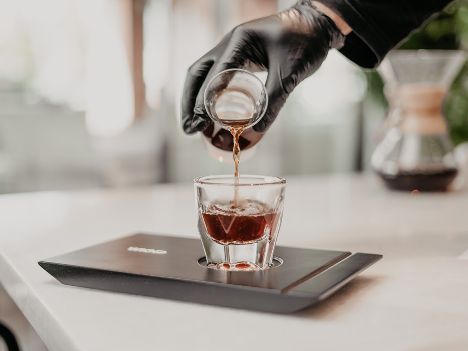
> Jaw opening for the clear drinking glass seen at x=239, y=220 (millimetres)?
78 millimetres
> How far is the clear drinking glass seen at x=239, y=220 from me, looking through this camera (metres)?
0.688 metres
